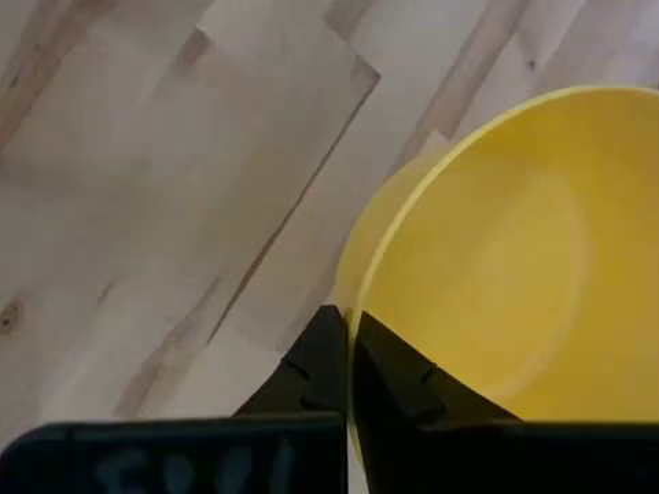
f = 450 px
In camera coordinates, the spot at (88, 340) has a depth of 20.3 centimetres.
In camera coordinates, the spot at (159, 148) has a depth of 20.3 centimetres.
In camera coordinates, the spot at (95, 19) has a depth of 18.5 centimetres.
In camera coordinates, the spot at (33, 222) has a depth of 18.6 centimetres.
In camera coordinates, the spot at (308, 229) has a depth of 24.0 centimetres.
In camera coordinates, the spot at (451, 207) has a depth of 13.9 centimetres.
